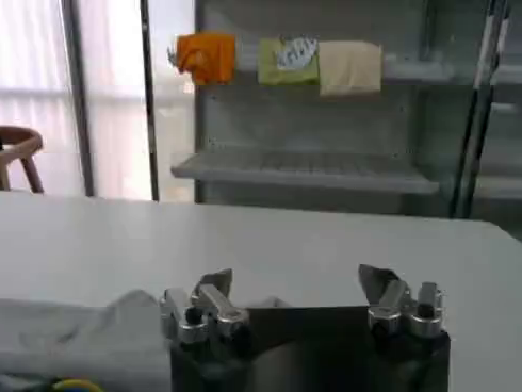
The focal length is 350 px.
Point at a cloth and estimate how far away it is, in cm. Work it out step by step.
Position in the image: (351, 59)
Endpoints: (320, 68), (381, 68)
Size in the image = 381 − 320 = 61 px
Real size ≈ 19.0 cm
Distance from the camera = focal length × real size / size in the image = 350 × 19.0 / 61 = 109.0 cm
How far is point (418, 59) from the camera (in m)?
1.419
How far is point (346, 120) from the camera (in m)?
1.491
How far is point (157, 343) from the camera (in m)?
0.304
